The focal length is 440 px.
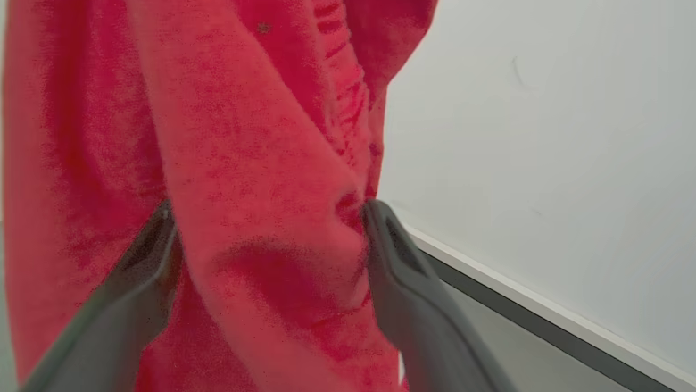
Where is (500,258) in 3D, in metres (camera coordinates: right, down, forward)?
(0.223, 0.092, 0.696)

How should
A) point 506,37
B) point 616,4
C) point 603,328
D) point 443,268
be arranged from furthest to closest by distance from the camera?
point 443,268
point 603,328
point 506,37
point 616,4

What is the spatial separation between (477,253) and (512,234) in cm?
7.1

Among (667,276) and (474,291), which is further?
(474,291)

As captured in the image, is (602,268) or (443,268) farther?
(443,268)

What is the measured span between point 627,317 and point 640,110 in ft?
0.90

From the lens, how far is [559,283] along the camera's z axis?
649 millimetres

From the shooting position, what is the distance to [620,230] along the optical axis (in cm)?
56.1

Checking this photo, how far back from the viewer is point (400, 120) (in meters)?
0.69

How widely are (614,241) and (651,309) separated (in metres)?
0.10

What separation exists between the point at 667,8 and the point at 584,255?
0.997ft

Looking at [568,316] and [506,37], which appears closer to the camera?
[506,37]

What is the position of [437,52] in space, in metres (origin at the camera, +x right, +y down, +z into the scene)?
(0.117, -0.193, 0.600)

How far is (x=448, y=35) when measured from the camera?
57.9cm

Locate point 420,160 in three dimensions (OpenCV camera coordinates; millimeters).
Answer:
(110, -57, 703)

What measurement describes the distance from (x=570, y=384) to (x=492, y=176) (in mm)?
292

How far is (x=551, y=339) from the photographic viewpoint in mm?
675

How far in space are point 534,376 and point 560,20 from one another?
45.2cm

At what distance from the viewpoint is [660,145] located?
0.49 meters

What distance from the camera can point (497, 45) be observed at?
54.8 centimetres

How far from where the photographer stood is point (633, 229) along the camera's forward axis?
55.0cm

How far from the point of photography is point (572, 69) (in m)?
0.51

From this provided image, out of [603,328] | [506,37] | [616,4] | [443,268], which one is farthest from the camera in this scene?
[443,268]
